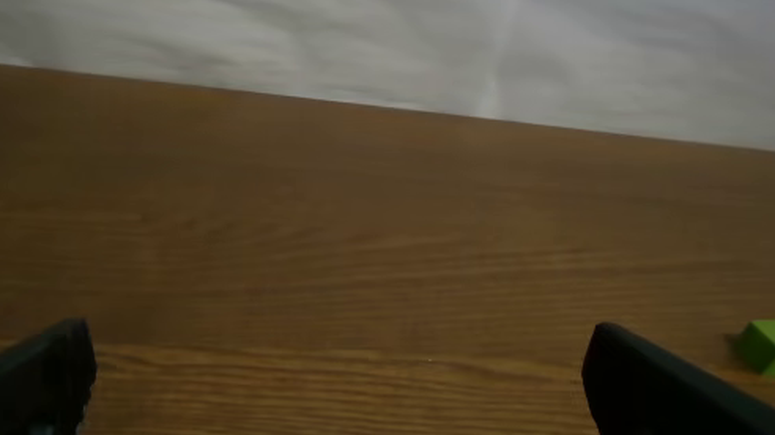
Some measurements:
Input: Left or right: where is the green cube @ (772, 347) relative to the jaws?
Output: Right.
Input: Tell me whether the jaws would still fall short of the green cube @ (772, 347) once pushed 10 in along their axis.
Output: No.
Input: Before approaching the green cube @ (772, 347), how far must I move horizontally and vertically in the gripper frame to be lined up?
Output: 11.3 in to the right and 7.5 in down.
